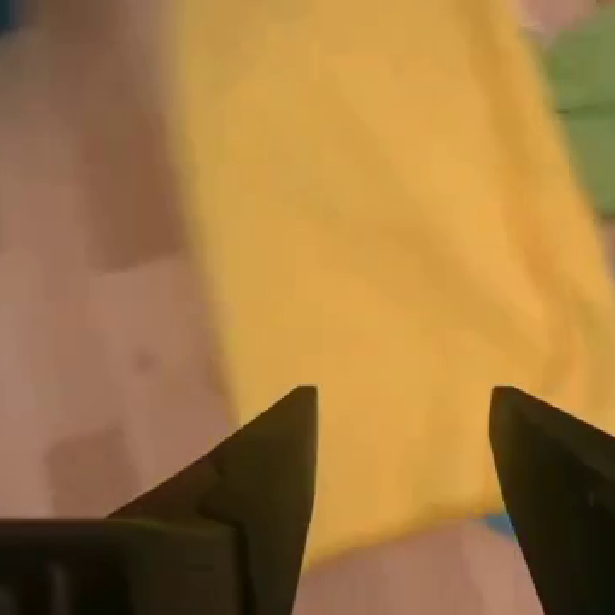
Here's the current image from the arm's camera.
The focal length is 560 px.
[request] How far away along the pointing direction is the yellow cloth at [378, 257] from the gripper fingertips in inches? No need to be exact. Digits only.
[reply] 7
